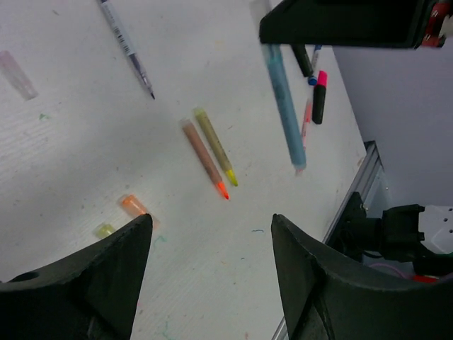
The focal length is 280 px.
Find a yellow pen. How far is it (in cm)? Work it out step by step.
Position in the image: (200, 113)
Opposite edges: (197, 108), (236, 186)
Apparent size = sqrt((236 - 197)^2 + (186 - 108)^2) = 87 px
Real size ≈ 10.6 cm
Depth = focal length * real size / apparent size = 280 * 10.6 / 87 = 34.1 cm
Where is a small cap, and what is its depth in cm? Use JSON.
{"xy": [323, 76], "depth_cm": 52.9}
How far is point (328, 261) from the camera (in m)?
0.085
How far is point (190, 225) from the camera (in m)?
0.301
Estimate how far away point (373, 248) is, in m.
0.474
